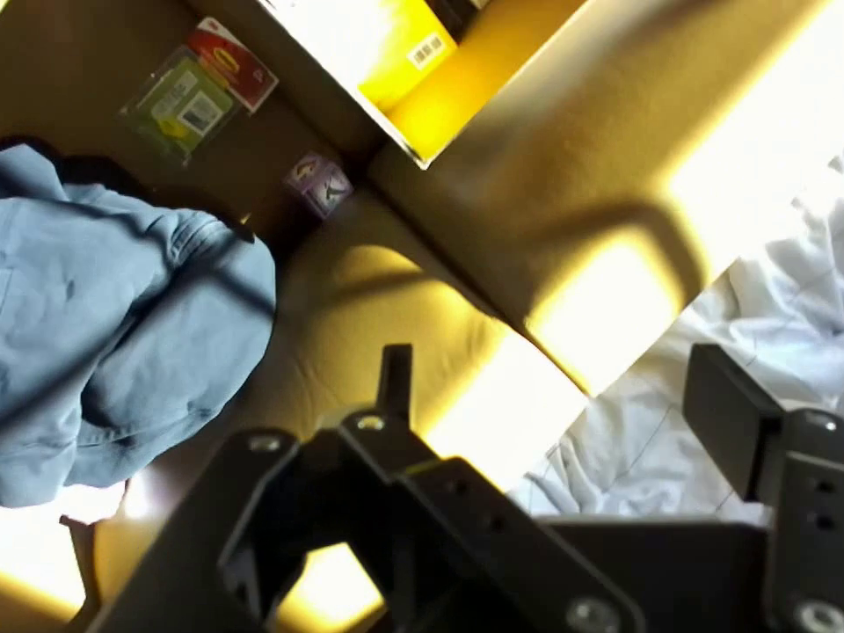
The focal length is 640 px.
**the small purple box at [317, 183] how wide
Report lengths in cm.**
~8.2 cm

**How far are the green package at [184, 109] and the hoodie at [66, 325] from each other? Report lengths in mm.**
~311 mm

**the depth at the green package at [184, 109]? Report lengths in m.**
~0.815 m

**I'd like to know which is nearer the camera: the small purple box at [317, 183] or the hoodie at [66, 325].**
The hoodie

